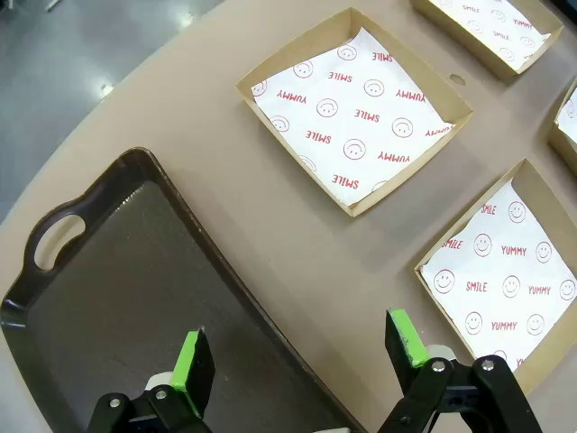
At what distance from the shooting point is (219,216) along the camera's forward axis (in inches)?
10.12

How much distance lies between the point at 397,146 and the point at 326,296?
0.129m

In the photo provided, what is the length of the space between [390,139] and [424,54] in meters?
0.100

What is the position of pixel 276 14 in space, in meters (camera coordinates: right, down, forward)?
(-0.012, -0.208, 0.285)

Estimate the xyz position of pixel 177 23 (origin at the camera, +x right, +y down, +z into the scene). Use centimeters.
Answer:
(-39.5, -69.8, 96.5)

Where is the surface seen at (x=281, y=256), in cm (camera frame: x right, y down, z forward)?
(-0.5, 2.7, 24.6)

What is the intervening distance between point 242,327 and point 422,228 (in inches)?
6.16

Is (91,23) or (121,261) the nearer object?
(121,261)

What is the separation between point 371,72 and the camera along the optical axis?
0.847 ft

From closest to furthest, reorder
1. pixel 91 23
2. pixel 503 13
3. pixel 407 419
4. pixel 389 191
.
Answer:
pixel 407 419 → pixel 389 191 → pixel 503 13 → pixel 91 23

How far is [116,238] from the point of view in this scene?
0.266 meters

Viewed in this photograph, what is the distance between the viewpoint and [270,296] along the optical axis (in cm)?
24.2

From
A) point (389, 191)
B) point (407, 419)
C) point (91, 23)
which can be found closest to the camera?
point (407, 419)

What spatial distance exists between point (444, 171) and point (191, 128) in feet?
0.713

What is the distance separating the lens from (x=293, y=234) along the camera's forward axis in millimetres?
247

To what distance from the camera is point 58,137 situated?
3.173 ft

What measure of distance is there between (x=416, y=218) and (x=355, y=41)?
169 mm

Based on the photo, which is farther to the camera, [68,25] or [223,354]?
[68,25]

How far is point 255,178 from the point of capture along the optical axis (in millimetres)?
258

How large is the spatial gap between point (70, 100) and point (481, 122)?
130.7cm

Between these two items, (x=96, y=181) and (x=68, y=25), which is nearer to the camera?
(x=96, y=181)

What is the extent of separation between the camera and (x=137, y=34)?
998 mm

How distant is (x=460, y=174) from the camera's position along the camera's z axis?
237 mm
